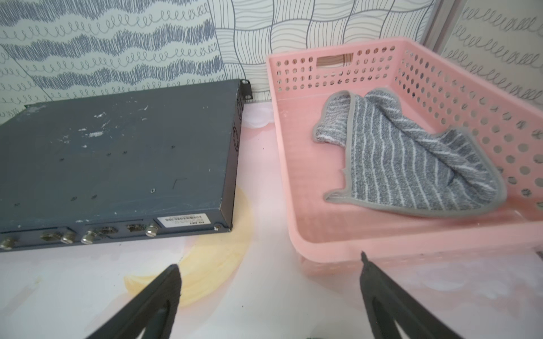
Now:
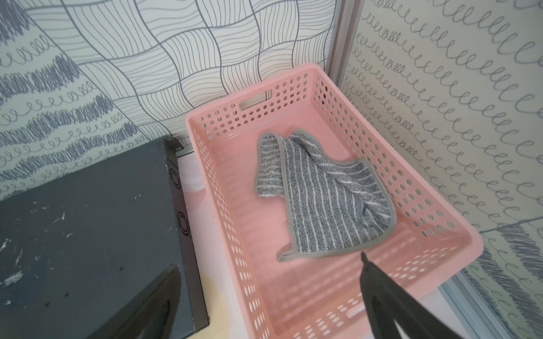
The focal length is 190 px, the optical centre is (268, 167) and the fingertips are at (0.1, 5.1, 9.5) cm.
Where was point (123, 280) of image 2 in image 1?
[172, 155]
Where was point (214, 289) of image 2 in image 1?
[246, 205]
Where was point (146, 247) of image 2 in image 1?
[199, 139]
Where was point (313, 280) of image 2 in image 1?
[366, 231]
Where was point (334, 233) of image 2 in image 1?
[405, 192]
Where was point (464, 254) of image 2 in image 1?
out of view
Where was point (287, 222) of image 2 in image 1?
[343, 169]
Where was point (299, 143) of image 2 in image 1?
[373, 103]
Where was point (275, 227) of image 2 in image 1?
[327, 171]
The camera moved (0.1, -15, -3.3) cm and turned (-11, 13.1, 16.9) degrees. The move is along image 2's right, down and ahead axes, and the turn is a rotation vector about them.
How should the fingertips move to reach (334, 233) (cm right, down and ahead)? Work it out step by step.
Match in image 1: (405, 192)
Lens distortion: small
With the camera's turn undone = (405, 192) rotated by (11, -13.1, -16.9) degrees = (345, 124)
Parallax in y = 124 − 233 = -109 px
Pixels from centre = 124 − 167 = -43 px
Depth = (focal length × move down − pixels from centre × move ahead) ÷ parallax = (190 × (-15) − (-43) × (-3.3)) ÷ (-109) = (-2850 − 141.9) ÷ (-109) = -2991.9 ÷ (-109) = 27.4 cm
Right of the camera ≈ 9.5 cm
Down from the camera ≈ 9.0 cm
From the fingertips = (right, down, depth) − fingertips = (9.5, 9.0, 27.4) − (0.1, 5.1, 9.5) = (9.4, 3.9, 17.9) cm
Would the fingertips close on that exact spot? no
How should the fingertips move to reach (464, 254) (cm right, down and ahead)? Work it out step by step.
Match in image 1: out of view, so can't triangulate
Depth by eye ≈ 19.3 cm
Right of the camera ≈ 19.9 cm
Down from the camera ≈ 8.3 cm
From the fingertips = (right, down, depth) − fingertips = (19.9, 8.3, 19.3) − (0.1, 5.1, 9.5) = (19.8, 3.2, 9.8) cm
Would the fingertips close on that exact spot? no
